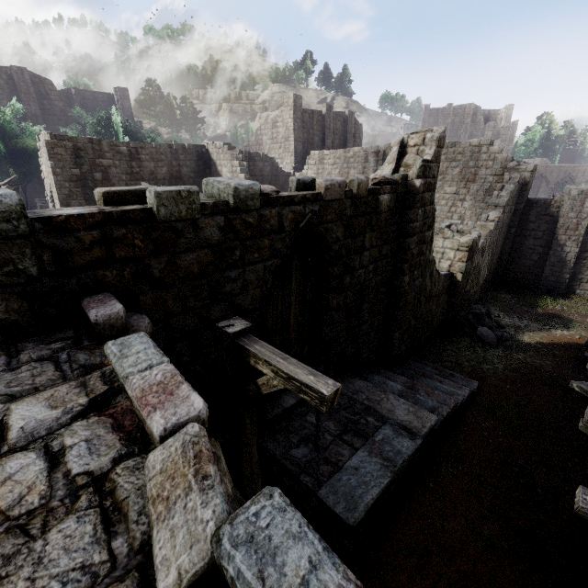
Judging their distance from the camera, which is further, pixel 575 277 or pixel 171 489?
pixel 575 277

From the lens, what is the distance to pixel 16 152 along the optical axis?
2550cm

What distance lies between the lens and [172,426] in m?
1.47

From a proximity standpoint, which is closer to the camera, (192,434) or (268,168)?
(192,434)

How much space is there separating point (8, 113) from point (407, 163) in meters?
33.3

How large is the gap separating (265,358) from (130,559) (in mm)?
1761

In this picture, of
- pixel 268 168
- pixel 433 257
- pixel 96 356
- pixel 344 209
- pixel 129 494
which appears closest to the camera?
pixel 129 494

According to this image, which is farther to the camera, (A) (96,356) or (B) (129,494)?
(A) (96,356)

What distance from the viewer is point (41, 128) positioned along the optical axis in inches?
986

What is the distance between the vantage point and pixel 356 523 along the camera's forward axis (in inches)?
180

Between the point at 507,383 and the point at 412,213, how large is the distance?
7.18 metres

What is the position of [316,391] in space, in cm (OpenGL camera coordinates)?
(19, -82, -246)

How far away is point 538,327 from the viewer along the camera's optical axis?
14273 millimetres

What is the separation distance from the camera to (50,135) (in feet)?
54.9

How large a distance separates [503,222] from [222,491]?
68.3 feet

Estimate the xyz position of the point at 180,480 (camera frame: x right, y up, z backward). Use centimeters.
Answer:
(-48, -78, -123)

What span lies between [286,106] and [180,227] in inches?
1196

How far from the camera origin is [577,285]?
1859 centimetres

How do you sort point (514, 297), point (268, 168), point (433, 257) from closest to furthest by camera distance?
point (433, 257)
point (514, 297)
point (268, 168)

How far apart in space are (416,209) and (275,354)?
251 inches

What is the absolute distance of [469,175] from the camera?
1952 centimetres

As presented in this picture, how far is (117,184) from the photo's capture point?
1973 centimetres

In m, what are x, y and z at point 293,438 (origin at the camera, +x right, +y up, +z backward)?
(-0.01, -2.97, -6.04)
